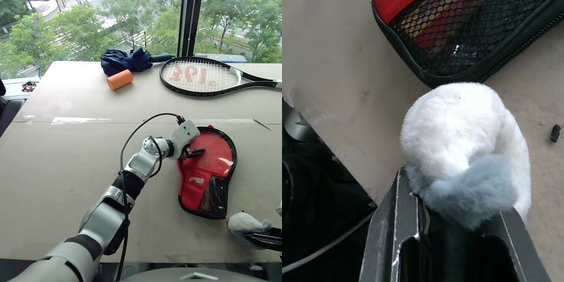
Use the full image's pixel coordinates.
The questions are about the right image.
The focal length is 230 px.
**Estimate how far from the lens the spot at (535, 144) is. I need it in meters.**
0.126 m

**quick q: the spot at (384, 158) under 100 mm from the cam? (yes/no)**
no

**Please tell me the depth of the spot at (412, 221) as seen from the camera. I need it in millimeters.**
62 mm

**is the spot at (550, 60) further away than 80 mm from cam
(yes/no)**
yes

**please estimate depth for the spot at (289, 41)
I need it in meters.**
0.217 m

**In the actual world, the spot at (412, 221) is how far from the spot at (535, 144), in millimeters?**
92 mm

